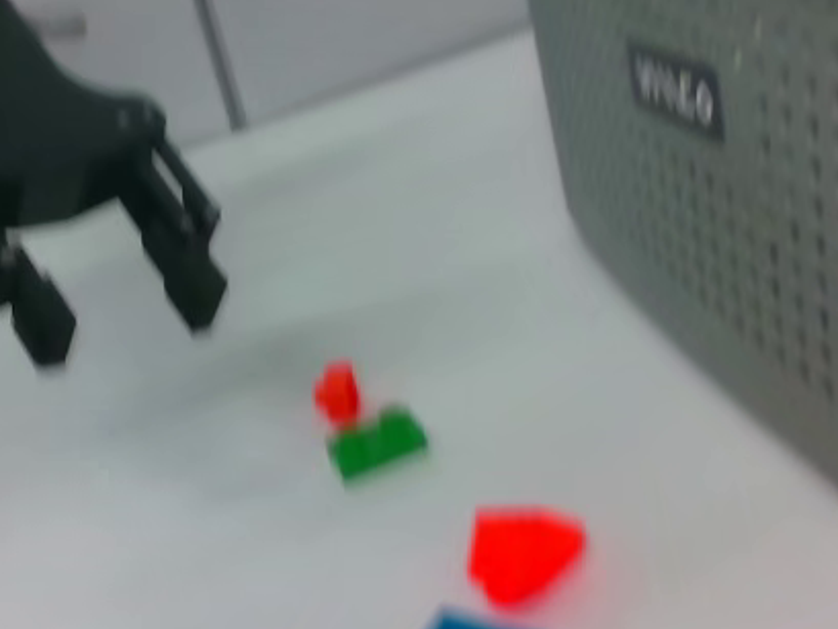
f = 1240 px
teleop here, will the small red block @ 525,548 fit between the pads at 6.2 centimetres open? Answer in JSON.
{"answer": true}
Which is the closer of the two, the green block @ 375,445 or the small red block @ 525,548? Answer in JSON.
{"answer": "small red block"}
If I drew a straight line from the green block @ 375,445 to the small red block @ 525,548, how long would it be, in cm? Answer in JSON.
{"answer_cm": 8.1}
